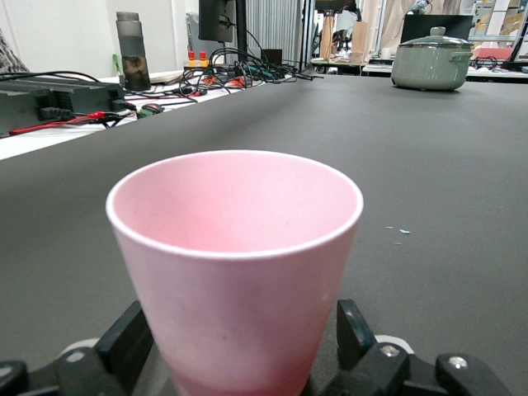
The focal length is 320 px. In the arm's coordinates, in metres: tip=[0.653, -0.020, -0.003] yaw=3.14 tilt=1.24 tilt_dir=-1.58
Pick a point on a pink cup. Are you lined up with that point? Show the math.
Pink cup: at (235, 238)
Where the gripper would land if lowered straight down: (246, 322)
Gap right in the image: about -0.003 m
Gap up in the image: about -0.005 m, ignoring height (the point only appears above the landing spot because of the viewpoint)
Image right, in the arm's axes = (cos(yaw), sin(yaw)) = (cos(3.14), sin(3.14)) = (-1.000, 0.002)
Image up, in the arm's axes = (-sin(yaw), cos(yaw)) = (-0.002, -1.000)
Move = gap right * image right + gap up * image up = -0.003 * (-1.000, 0.002) + (-0.005) * (-0.002, -1.000) = (0.003, 0.005) m
Target = tip + move = (0.653, -0.020) + (0.003, 0.005) = (0.656, -0.015) m
Length of the move = sqrt(0.003^2 + 0.005^2) = 0.006 m
Lined up (within 0.02 m)? 0.006 < 0.02, so yes
